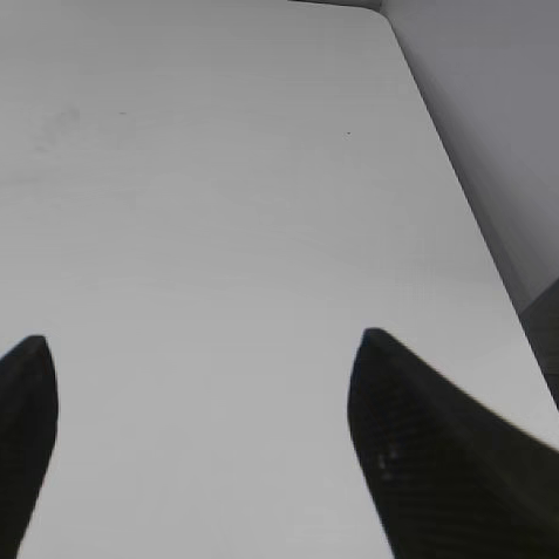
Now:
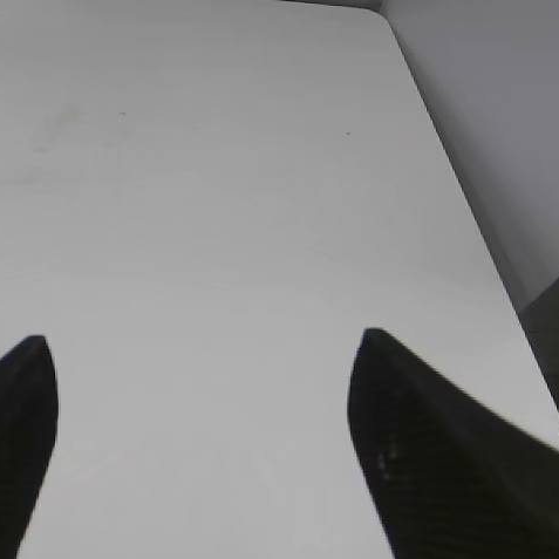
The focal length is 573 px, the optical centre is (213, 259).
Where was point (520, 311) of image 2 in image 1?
[521, 310]
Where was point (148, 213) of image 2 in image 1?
[147, 213]
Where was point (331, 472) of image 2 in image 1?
[330, 473]
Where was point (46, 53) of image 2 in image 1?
[45, 53]
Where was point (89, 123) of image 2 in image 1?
[88, 123]
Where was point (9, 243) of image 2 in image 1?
[8, 243]
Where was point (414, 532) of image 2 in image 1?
on the gripper
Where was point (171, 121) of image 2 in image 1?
[171, 121]
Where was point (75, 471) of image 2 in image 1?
[74, 472]
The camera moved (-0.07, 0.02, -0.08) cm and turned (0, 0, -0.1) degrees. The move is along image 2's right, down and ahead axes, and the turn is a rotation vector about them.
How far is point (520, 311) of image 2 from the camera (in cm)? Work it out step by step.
Same point in image 1: (521, 310)
Lens distortion: small
Corrected for the turn = (521, 310) rotated by (0, 0, 0.1) degrees = (521, 311)
Disparity in x = 521 − 520 = 1 px, too small to triangulate
Depth ≈ 46.1 cm
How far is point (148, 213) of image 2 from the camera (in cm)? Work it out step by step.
Same point in image 1: (147, 213)
Lens distortion: small
Corrected for the turn = (147, 213) rotated by (0, 0, 0.1) degrees = (147, 213)
Disparity in x = 147 − 148 = -1 px, too small to triangulate
Depth ≈ 42.1 cm
